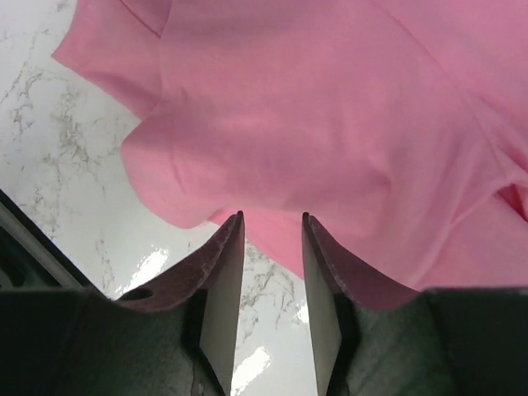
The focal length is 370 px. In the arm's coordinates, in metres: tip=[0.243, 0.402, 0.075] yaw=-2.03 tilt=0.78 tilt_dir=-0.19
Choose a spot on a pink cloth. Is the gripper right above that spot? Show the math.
Pink cloth: pixel (385, 92)
Going straight down, the gripper lands at: (297, 200)
Offset right in the image ≈ 0.045 m
Offset up in the image ≈ 0.057 m
Image right, in the arm's axes = (cos(yaw), sin(yaw)) = (cos(-2.03), sin(-2.03)) = (-0.443, -0.896)
Image up, in the arm's axes = (-sin(yaw), cos(yaw)) = (0.896, -0.443)
Move = offset right * image right + offset up * image up = 0.045 * (-0.443, -0.896) + 0.057 * (0.896, -0.443) = (0.031, -0.066) m
New position = tip + move = (0.243, 0.402) + (0.031, -0.066) = (0.274, 0.336) m
Distance to move = sqrt(0.031^2 + (-0.066)^2) = 0.073 m
Lined up (within 0.02 m)? 0.073 >= 0.02, so no
